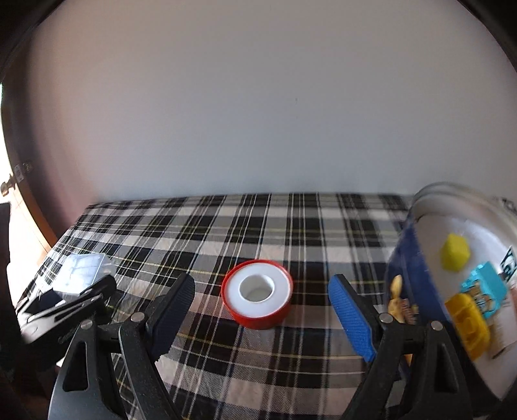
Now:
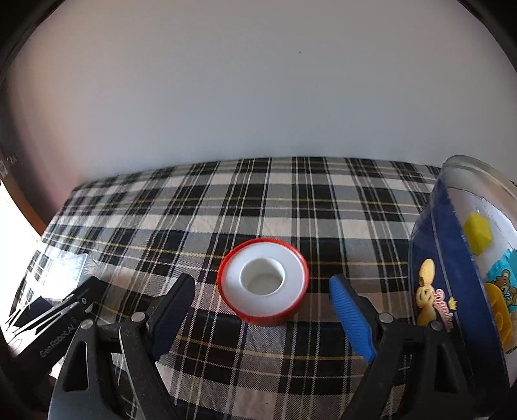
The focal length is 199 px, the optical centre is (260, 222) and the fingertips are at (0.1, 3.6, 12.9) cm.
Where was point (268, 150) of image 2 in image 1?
[268, 187]
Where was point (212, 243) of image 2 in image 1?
[218, 264]
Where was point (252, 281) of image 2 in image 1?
[249, 293]
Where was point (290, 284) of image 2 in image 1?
[278, 293]
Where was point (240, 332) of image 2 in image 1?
[237, 333]
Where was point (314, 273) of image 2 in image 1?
[300, 289]
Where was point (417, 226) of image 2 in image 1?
[394, 250]
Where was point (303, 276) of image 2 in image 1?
[288, 287]
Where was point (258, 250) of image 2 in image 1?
[255, 268]
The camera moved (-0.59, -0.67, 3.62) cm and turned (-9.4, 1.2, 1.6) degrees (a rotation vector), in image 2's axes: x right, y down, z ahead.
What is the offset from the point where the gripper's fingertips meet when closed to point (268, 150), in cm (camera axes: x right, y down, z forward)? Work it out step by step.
Match in image 1: (268, 187)
Lens distortion: small
With the camera's turn undone = (268, 187) rotated by (9.4, -1.2, -1.6) degrees = (263, 152)
Shift in x = 263 - 268 = -5 px, too small to triangulate
Estimated depth ≈ 24.4 cm
Right of the camera ≈ 1.1 cm
Down from the camera ≈ -9.4 cm
Offset = (right, down, depth) - fingertips = (1.1, -9.4, 24.4) - (0.1, 3.6, 12.9) = (1.0, -13.0, 11.5) cm
If I closed now, would that point be between the fingertips? no
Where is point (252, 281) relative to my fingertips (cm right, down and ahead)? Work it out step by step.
Match in image 1: (249, 293)
Lens distortion: too large to triangulate
Estimated depth ≈ 11.8 cm
Right of the camera = (x - centre x) * depth / focal length = (252 - 260) * 11.8 / 199 = -0.5 cm
Down from the camera = (y - centre y) * depth / focal length = (281 - 222) * 11.8 / 199 = 3.5 cm
Offset = (right, down, depth) - fingertips = (-0.5, 3.5, 11.8) - (0.1, 3.6, 12.9) = (-0.6, -0.1, -1.1) cm
If I closed now, would that point be between the fingertips? yes
